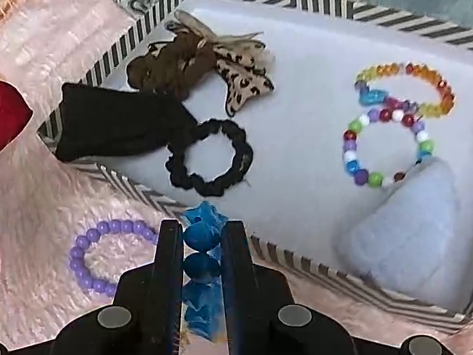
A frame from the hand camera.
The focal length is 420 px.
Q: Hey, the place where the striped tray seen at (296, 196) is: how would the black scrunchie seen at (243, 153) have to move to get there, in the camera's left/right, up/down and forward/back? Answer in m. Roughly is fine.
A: 0.03 right, 0.03 down, 0.02 back
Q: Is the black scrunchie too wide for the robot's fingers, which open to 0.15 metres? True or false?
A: False.
